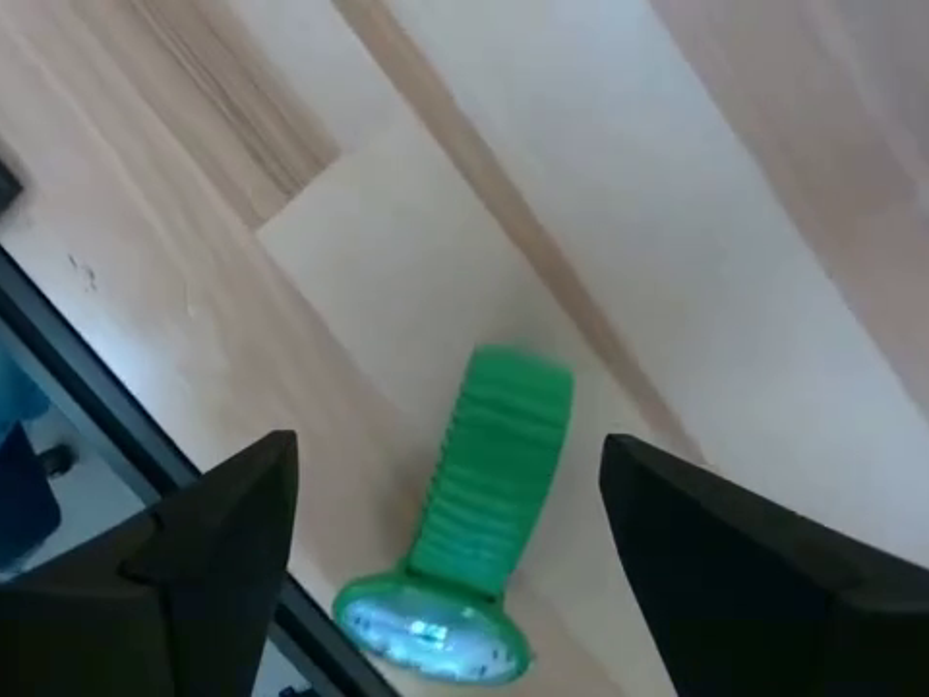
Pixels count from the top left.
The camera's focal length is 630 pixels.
Question: Pulling the black frame rail at 2,291 toward the side edge of the photo it's closest to: left or right?
Answer: Left.

Question: Scanning the photo from right to left, which object comes up first: the green ribbed cylinder at 486,483 or the black frame rail at 2,291?
Answer: The green ribbed cylinder.

Question: Plotting raw top-origin pixel (x, y) centers on a standard y-up chart, which point sits nearer the chart's bottom, the green ribbed cylinder at 486,483 or the black frame rail at 2,291?
Answer: The black frame rail.

